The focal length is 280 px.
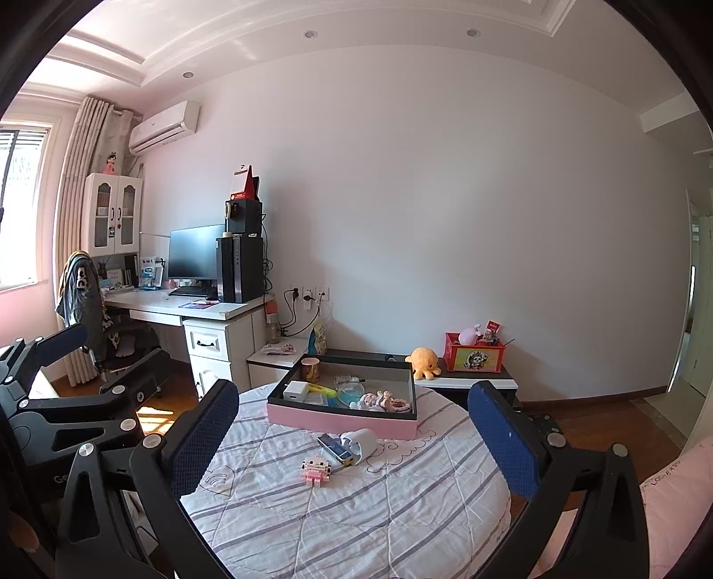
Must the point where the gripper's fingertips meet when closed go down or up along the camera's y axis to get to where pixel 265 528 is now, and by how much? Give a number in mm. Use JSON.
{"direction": "down", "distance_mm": 240}

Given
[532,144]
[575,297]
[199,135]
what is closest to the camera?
[532,144]

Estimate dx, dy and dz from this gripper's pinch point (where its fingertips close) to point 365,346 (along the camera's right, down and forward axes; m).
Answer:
(0.088, 0.218, 1.563)

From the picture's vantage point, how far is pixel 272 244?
1681 mm

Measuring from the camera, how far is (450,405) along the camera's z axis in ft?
1.815

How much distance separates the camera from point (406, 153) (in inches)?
57.27

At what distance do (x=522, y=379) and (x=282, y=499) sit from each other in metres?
1.792

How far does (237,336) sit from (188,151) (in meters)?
1.623

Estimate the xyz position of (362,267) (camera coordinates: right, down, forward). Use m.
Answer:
(0.069, -0.226, 1.612)

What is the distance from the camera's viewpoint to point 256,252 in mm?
1545

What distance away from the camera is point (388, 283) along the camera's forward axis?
1.603 m

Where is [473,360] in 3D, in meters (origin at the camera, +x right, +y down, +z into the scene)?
(0.670, 0.303, 1.383)

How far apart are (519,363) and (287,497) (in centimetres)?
172.6

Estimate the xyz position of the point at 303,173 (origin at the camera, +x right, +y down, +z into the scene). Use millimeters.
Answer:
(-301, -827, 1574)

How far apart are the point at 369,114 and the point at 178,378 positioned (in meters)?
2.401

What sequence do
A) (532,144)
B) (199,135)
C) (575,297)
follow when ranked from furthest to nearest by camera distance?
(199,135) → (575,297) → (532,144)

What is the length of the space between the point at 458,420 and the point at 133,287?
8.280ft

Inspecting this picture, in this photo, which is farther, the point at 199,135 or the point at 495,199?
the point at 199,135

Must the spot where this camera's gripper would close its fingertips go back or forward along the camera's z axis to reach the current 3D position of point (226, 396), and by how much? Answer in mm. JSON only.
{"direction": "back", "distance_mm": 34}

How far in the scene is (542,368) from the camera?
1.516 metres

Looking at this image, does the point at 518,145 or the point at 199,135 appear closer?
the point at 518,145

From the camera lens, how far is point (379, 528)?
26.1 centimetres

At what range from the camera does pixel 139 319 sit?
1.350m

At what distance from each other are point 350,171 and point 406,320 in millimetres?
971

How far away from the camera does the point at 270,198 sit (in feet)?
5.364

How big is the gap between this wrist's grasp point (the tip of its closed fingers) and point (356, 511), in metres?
0.288

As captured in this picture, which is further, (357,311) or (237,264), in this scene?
(357,311)
